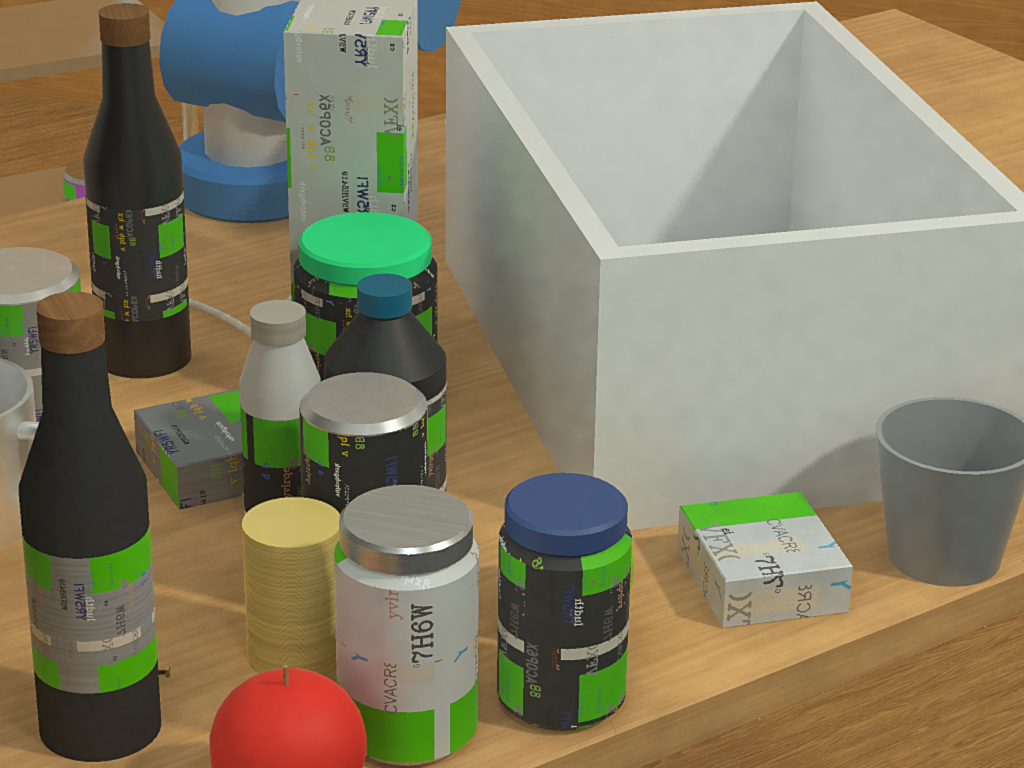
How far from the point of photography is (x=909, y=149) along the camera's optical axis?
156.3cm

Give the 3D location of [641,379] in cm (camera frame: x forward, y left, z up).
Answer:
(139.1, -7.1, 0.2)

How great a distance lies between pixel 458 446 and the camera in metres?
1.519

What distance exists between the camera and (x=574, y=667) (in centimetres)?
123.5

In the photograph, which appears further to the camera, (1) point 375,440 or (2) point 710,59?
(2) point 710,59

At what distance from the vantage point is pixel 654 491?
1.427 metres

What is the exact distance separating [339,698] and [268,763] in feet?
0.155

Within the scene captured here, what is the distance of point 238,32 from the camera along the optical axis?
1764mm

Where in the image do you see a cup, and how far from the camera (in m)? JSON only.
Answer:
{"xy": [950, 505], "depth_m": 1.351}

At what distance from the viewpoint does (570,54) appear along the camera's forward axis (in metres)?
1.694

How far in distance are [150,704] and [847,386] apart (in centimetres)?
43.9

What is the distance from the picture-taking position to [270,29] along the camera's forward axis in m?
1.757

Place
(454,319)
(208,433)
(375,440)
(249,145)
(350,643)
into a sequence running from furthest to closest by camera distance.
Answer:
(249,145)
(454,319)
(208,433)
(375,440)
(350,643)

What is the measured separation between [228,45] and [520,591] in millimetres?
667

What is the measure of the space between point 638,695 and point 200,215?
666mm

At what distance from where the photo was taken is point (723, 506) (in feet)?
4.592

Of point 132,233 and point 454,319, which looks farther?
point 454,319

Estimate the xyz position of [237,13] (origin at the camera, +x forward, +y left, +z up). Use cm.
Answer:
(177.1, 19.2, 25.9)
